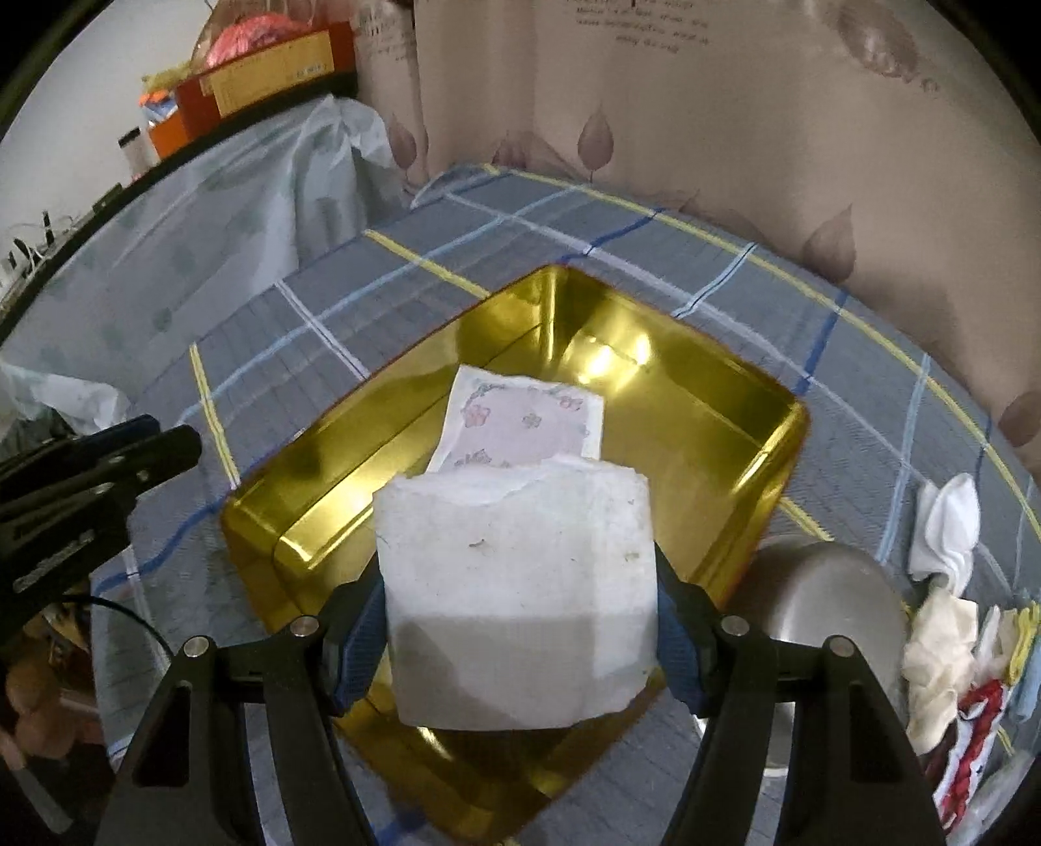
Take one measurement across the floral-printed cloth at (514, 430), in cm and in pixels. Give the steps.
Actual size ≈ 8.3 cm
Opposite edges: (444, 418), (600, 446)
Size in pixels = √((600 − 444)² + (446 − 418)²) = 158 px
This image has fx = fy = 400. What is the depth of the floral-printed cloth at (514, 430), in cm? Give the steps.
Distance from the camera = focal length × actual size ÷ size in pixels = 400 × 8.3 ÷ 158 = 21.0 cm
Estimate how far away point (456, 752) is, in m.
0.128
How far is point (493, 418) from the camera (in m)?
0.204
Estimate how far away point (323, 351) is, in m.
0.264
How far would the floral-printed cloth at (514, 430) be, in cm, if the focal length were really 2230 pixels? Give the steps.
Distance from the camera = focal length × actual size ÷ size in pixels = 2230 × 8.3 ÷ 158 = 117.1 cm
